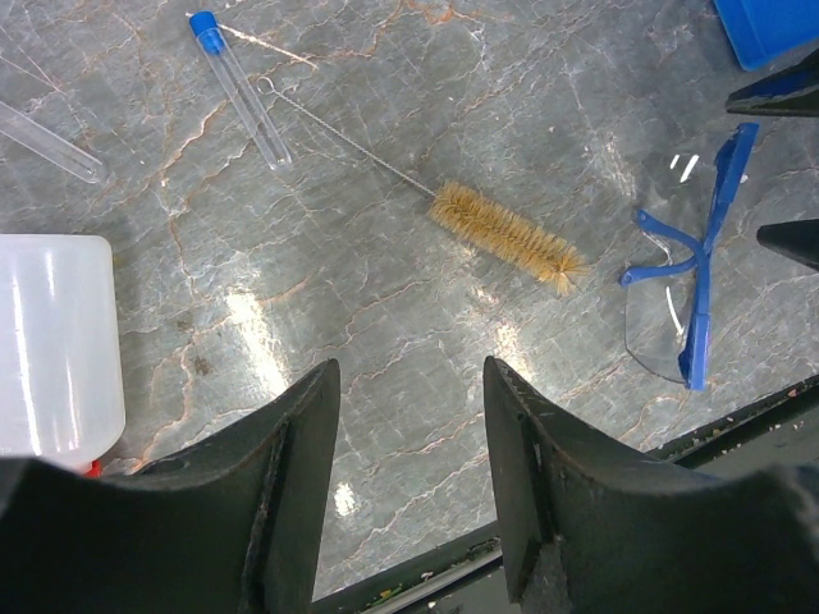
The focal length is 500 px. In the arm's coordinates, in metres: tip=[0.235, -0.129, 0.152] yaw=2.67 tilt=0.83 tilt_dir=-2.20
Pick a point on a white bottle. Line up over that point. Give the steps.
White bottle: at (60, 371)
Where the gripper would land: (372, 326)
Offset right in the image ≈ -0.144 m
Offset up in the image ≈ -0.012 m
Image right, in the arm's axes = (cos(yaw), sin(yaw)) = (cos(2.67), sin(2.67)) = (-0.891, 0.454)
Image up, in the arm's axes = (-sin(yaw), cos(yaw)) = (-0.454, -0.891)
Move = offset right × image right + offset up × image up = -0.144 × (-0.891, 0.454) + (-0.012) × (-0.454, -0.891) = (0.134, -0.055) m
New position = tip + move = (0.235, -0.129) + (0.134, -0.055) = (0.369, -0.184) m
Length of the move = √(0.134² + (-0.055)²) = 0.145 m
Lined up before the move (within 0.02 m)? 0.145 ≥ 0.02, so no
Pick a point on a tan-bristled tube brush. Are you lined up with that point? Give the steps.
Tan-bristled tube brush: at (476, 218)
Where the gripper would land: (372, 326)
Offset right in the image ≈ 0.057 m
Offset up in the image ≈ 0.060 m
Image right, in the arm's axes = (cos(yaw), sin(yaw)) = (cos(2.67), sin(2.67)) = (-0.891, 0.454)
Image up, in the arm's axes = (-sin(yaw), cos(yaw)) = (-0.454, -0.891)
Move = offset right × image right + offset up × image up = 0.057 × (-0.891, 0.454) + 0.060 × (-0.454, -0.891) = (-0.078, -0.028) m
New position = tip + move = (0.235, -0.129) + (-0.078, -0.028) = (0.157, -0.157) m
Length of the move = √((-0.078)² + (-0.028)²) = 0.083 m
Lined up (within 0.02 m)? 0.083 ≥ 0.02, so no
